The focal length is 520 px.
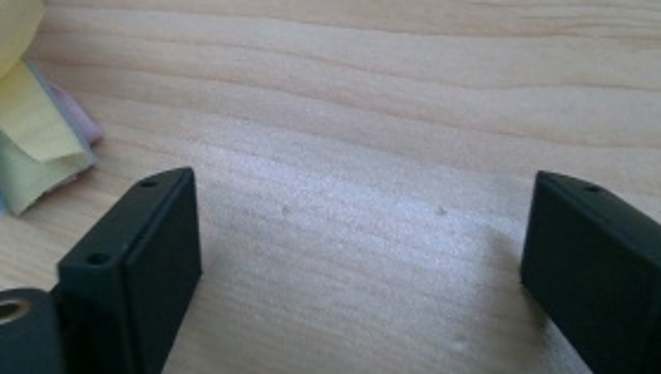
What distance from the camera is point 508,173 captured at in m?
0.115

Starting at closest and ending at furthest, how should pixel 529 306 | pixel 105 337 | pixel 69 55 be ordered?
1. pixel 105 337
2. pixel 529 306
3. pixel 69 55

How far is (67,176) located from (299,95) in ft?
0.177

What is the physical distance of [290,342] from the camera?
0.098 metres

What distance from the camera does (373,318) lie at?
0.101 metres

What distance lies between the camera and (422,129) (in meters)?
0.119

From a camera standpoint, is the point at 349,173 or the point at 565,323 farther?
the point at 349,173

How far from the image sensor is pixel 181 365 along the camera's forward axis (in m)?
0.096

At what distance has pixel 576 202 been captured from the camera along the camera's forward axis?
3.10 inches

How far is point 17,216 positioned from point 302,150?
63 mm

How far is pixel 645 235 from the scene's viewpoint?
0.069 m

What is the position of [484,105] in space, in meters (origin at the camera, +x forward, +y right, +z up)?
(0.122, 0.036, 0.019)

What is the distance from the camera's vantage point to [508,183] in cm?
11.4

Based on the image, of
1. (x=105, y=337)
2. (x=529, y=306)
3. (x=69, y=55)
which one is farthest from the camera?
(x=69, y=55)

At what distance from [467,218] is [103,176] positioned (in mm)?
80

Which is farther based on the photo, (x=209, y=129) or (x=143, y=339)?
(x=209, y=129)

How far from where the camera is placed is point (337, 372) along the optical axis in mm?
96

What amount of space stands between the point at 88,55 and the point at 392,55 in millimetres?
76

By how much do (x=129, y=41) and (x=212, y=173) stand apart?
0.148ft

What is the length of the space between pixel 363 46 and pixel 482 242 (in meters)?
0.057

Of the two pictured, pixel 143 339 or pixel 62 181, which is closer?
pixel 143 339

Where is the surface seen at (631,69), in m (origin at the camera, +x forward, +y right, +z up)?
(0.128, 0.074, 0.029)

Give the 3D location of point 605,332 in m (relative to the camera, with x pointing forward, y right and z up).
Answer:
(0.072, 0.038, -0.020)
